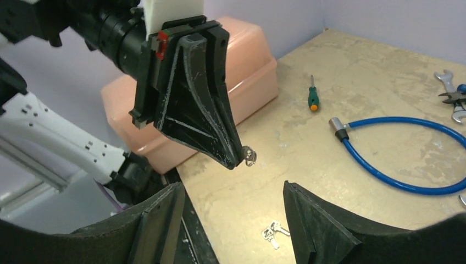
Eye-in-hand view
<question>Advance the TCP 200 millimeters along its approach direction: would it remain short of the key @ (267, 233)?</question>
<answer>No.</answer>
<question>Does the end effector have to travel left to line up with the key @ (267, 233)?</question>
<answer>No.</answer>
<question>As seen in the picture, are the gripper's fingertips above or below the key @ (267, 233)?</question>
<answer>Above.</answer>
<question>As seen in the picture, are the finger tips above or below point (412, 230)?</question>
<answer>Above.</answer>
